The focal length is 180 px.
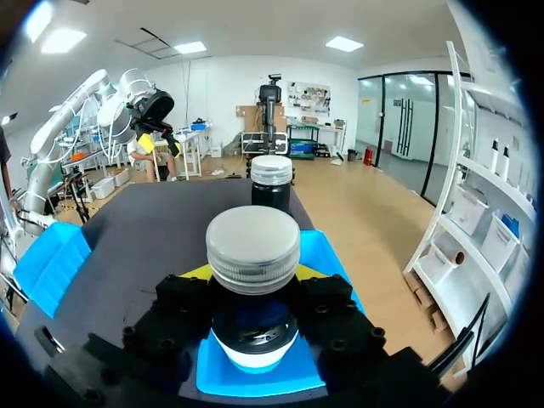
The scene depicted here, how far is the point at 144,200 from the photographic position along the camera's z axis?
509 mm

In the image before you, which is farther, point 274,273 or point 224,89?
point 224,89

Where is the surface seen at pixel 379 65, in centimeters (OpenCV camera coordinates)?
(272.5, -309.3, 260.8)

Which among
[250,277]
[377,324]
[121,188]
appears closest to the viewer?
[250,277]

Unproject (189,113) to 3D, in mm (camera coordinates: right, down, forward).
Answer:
(-1757, -2090, 3788)

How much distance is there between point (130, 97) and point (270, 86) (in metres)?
2.26

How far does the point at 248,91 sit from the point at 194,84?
1358 millimetres

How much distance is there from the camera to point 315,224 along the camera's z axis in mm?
1772

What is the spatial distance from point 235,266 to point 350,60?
4949 mm

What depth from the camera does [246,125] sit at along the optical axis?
3.85 metres

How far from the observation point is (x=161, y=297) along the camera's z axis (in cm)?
6.6

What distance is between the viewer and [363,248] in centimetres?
141.5

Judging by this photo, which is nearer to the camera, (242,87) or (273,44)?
(273,44)

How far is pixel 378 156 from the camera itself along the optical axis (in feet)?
11.42

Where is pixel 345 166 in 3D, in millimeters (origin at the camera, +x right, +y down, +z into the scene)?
(1780, -701, 3507)

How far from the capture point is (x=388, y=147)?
3104 millimetres

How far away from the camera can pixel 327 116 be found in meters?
4.07

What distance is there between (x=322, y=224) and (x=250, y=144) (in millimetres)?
2411

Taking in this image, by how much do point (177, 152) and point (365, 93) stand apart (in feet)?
16.19

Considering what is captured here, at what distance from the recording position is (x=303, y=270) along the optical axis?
98 millimetres

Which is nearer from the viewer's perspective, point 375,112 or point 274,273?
point 274,273

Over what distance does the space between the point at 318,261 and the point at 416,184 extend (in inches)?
139.96

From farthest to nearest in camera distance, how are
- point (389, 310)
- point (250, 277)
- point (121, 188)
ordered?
point (121, 188) > point (389, 310) > point (250, 277)
